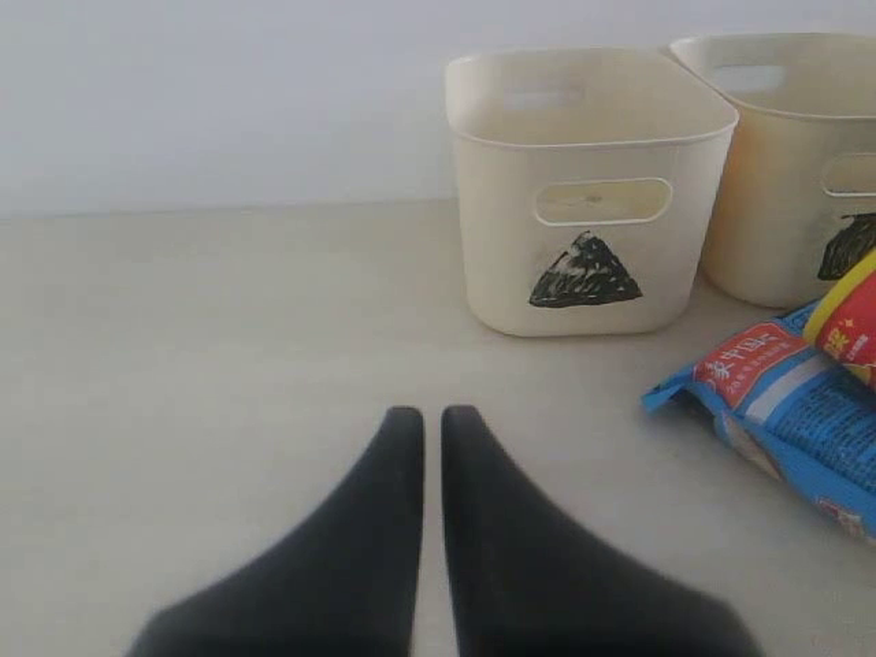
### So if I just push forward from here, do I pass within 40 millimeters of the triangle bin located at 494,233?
no

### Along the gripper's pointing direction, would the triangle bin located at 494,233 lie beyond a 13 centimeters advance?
yes

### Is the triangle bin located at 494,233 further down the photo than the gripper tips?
No.

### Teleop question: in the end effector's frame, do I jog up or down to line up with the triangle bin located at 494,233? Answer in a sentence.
For pointing at the triangle bin located at 494,233, the required vertical shift in gripper coordinates is down.

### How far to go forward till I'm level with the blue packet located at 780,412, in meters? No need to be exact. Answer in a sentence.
Ignoring sideways offset, the blue packet located at 780,412 is ahead of the fingertips along the gripper's axis by 0.18 meters.

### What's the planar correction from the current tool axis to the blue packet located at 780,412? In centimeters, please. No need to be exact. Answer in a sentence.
In the gripper frame, pointing the fingers straight at the blue packet located at 780,412 calls for a shift of 16 centimeters to the right and 9 centimeters down.

